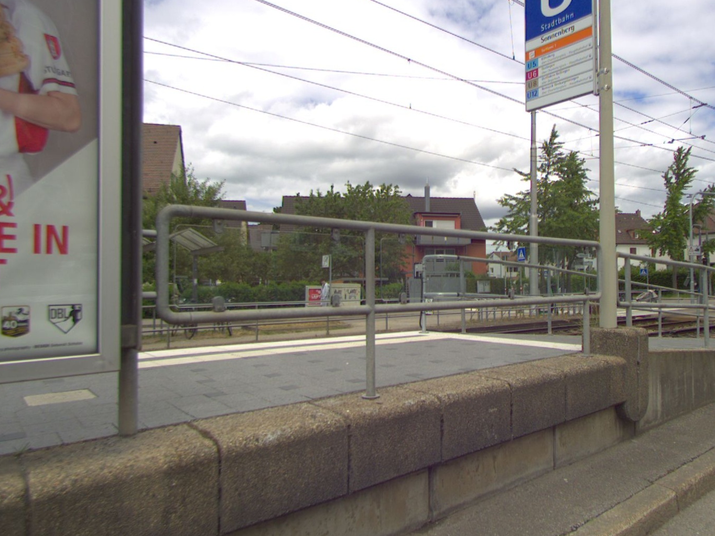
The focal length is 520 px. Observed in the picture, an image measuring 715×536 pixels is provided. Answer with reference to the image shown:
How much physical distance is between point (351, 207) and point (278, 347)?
24.8 m

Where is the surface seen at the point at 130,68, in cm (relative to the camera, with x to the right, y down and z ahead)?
(-84, -72, 205)

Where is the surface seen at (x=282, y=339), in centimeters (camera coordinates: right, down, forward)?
(-177, 166, 1280)

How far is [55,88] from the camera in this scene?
192 cm

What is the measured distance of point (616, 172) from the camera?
424cm

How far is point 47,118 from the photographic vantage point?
1899 millimetres

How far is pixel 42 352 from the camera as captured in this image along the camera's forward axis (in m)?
11.4

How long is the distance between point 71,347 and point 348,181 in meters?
25.6

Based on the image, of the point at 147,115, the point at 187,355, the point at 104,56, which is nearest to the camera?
the point at 104,56

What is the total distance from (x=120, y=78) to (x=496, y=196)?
119ft

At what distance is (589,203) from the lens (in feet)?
129

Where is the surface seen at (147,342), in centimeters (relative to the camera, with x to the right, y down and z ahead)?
(-500, 173, 1304)

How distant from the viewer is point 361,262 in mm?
33764

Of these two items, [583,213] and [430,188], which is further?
[430,188]

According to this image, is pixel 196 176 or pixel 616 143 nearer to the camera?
pixel 616 143

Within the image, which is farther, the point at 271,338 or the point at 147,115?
the point at 271,338

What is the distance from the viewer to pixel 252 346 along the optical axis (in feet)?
38.6

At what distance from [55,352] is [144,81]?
33.9ft

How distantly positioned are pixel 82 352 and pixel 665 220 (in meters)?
46.0

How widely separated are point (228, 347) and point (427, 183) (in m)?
40.3

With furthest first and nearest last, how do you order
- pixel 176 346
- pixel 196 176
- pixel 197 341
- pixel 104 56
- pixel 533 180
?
1. pixel 196 176
2. pixel 533 180
3. pixel 197 341
4. pixel 176 346
5. pixel 104 56

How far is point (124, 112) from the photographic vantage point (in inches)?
82.5

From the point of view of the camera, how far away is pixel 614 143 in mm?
4239
